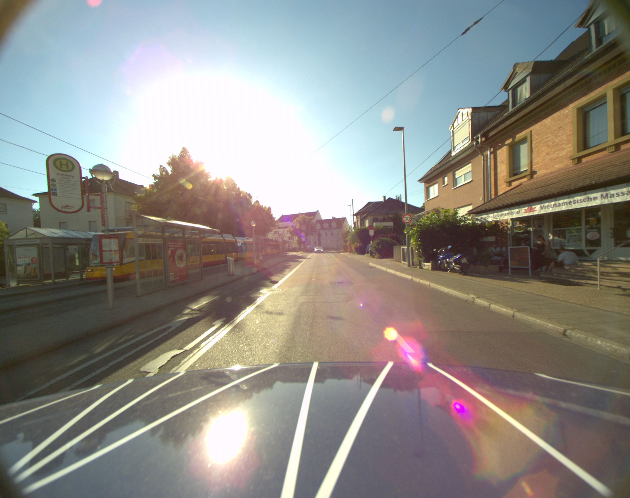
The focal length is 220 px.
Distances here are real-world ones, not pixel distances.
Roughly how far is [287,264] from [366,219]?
28.8 meters

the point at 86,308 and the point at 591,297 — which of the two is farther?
the point at 86,308

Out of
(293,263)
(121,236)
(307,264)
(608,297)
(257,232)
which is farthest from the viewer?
(257,232)

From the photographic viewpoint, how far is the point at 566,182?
325 inches

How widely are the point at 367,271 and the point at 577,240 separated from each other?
9201mm

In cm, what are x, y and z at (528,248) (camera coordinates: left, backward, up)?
(-975, -1019, 14)

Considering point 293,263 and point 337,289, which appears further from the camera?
point 293,263

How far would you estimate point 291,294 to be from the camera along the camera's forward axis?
26.1ft

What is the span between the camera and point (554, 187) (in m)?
8.49

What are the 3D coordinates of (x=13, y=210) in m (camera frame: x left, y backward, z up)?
(46.45, -33.98, 6.25)

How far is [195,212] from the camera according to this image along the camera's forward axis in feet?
81.6

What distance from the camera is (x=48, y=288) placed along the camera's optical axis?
1174 centimetres

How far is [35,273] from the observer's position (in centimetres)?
1198

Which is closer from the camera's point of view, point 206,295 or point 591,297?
point 591,297

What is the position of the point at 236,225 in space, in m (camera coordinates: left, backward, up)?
(13.68, -37.71, 4.50)

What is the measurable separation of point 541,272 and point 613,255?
7.41 ft

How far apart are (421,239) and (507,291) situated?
20.7ft

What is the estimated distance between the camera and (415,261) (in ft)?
43.1

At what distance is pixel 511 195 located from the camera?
10.8m

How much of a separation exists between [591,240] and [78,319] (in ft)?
53.5

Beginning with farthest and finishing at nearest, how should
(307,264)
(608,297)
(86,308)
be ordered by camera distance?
(307,264) → (86,308) → (608,297)

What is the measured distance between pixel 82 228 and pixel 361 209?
46339mm

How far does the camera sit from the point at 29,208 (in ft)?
117
